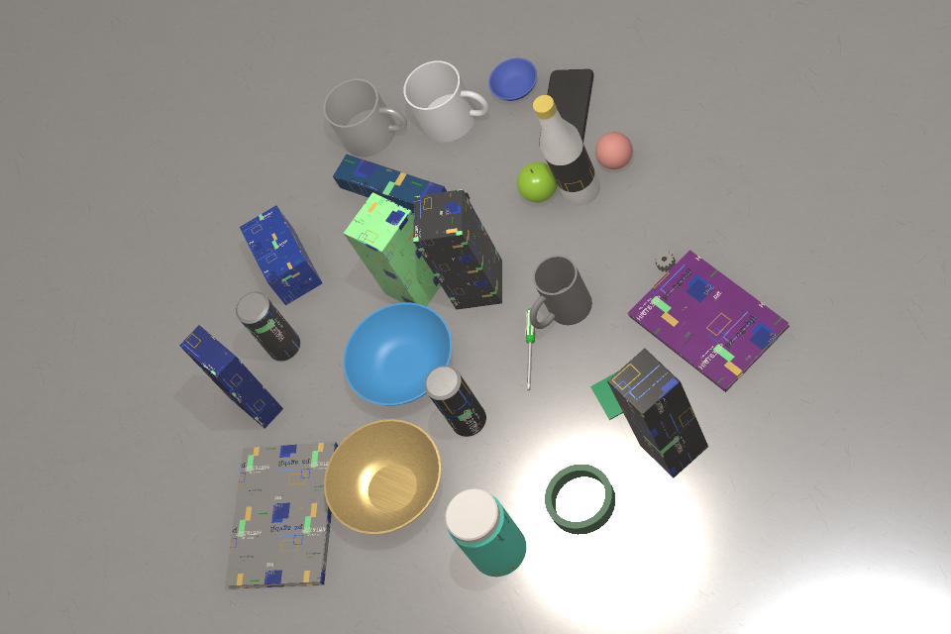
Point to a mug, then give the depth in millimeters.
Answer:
(560, 292), 2498 millimeters

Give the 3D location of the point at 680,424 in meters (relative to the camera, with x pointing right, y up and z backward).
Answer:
(0.270, -0.142, -2.325)

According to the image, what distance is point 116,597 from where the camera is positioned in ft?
8.48

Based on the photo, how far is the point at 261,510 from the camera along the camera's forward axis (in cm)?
256.6

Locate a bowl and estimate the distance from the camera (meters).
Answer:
(382, 476), 2.545 meters

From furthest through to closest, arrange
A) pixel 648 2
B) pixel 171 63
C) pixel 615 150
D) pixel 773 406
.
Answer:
pixel 171 63 → pixel 648 2 → pixel 615 150 → pixel 773 406

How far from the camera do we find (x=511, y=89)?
2.81 meters

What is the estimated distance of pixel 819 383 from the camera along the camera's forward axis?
2421 millimetres

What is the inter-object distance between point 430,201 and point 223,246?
480 mm

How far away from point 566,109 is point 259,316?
23.10 inches

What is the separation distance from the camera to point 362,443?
2.55 m

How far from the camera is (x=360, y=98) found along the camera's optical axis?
9.325 ft

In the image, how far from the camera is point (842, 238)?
8.253 ft

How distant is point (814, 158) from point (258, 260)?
85.2 centimetres

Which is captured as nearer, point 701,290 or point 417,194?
point 701,290

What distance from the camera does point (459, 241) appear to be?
2470 millimetres

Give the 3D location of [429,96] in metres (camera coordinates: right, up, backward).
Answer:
(-0.074, 0.354, -2.825)

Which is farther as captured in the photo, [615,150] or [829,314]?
[615,150]

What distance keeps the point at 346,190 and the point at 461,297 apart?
32.2cm
